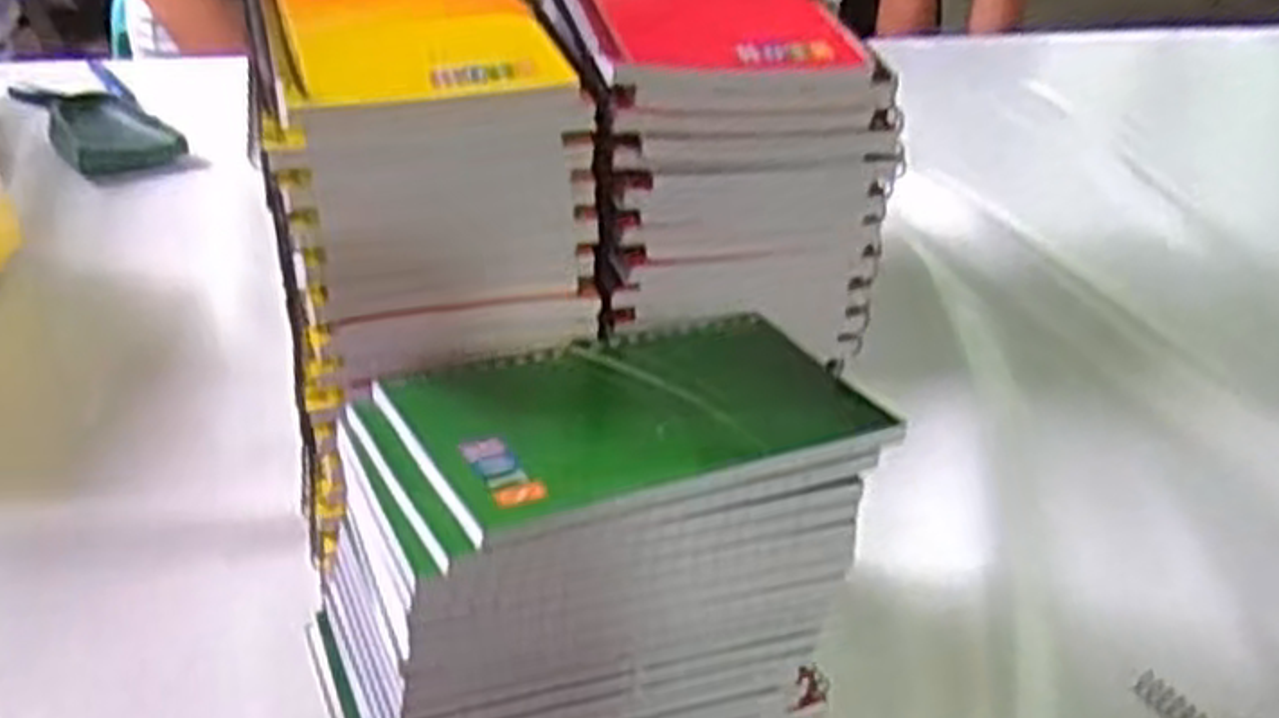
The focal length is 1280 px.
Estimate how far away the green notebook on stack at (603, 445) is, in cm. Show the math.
Edge pixels: (418, 472), (857, 390)
Real size ≈ 12.8 cm
Apparent size = √((857 − 418)² + (472 − 390)²) = 447 px
Depth = focal length × real size / apparent size = 1280 × 12.8 / 447 = 36.7 cm
